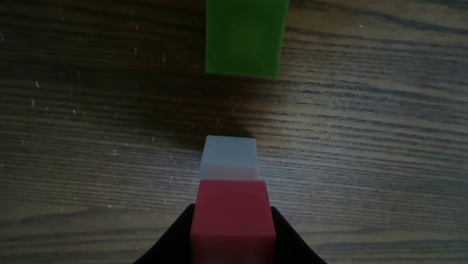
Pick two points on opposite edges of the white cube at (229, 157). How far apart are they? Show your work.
True size ≈ 2.5 cm
Opposite edges: (202, 157), (257, 159)
Size in the image = √((257 − 202)² + (159 − 157)²) = 55 px
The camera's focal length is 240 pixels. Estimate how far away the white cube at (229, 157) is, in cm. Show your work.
Distance from the camera = focal length × true size / size in the image = 240 × 2.5 / 55 = 10.9 cm
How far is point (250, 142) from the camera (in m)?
0.120
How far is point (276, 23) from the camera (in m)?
0.076
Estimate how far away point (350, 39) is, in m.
0.102
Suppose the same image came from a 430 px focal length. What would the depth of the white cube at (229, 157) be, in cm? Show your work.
Distance from the camera = focal length × true size / size in the image = 430 × 2.5 / 55 = 19.5 cm
